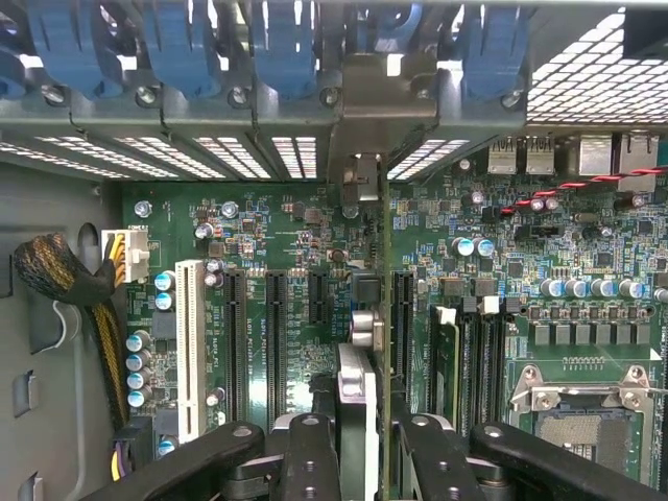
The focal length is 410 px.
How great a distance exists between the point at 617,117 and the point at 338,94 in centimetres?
13.1

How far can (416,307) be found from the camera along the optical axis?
206 millimetres

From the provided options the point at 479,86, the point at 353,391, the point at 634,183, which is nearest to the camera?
the point at 479,86

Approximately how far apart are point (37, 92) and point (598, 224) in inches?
9.14

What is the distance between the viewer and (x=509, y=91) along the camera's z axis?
0.287 ft

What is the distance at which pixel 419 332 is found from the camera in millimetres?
206

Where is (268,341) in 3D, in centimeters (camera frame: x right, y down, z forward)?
(-3.2, 4.3, 20.4)

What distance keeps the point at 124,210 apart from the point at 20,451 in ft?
0.354

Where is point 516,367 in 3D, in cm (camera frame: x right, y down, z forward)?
(9.4, 5.7, 20.9)

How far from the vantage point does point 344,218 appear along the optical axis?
0.203 meters

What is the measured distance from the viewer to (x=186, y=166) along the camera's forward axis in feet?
0.502

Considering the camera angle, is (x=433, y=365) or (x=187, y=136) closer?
(x=187, y=136)

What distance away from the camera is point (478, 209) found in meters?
0.204

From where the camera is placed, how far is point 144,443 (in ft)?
0.643

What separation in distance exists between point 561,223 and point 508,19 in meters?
0.155

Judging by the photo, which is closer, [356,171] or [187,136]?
[187,136]

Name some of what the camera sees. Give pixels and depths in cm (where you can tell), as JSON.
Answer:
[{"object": "motherboard", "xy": [283, 231], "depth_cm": 20.2}, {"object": "gpu", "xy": [367, 303]}]

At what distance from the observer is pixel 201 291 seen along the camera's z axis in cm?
19.7
